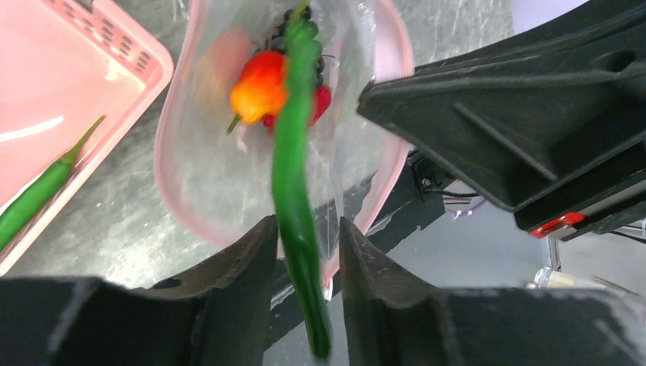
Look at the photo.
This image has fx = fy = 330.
I need to move sideways to line up with the long green pepper at (295, 234), and the move is 0.5 cm to the left.
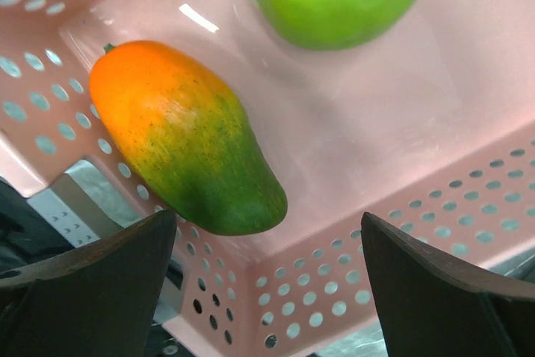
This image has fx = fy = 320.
I need to move sideways to line up with the green apple, and the move is 2.7 cm to the right.
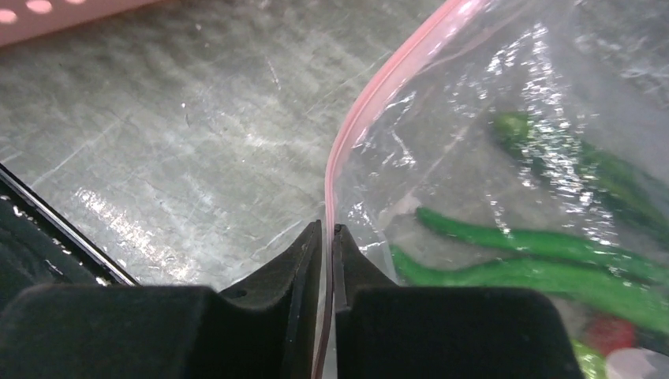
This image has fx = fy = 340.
I need to move sideways to line up with the pink basket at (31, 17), and the move is 13.6 cm to the left.
